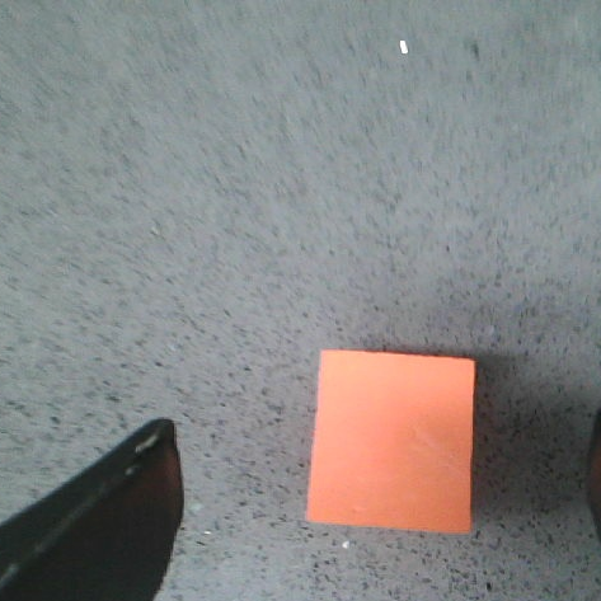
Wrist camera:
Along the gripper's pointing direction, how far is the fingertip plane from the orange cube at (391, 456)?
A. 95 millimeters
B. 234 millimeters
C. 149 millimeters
A.
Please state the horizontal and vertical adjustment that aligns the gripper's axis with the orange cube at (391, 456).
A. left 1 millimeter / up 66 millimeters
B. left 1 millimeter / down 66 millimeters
B.
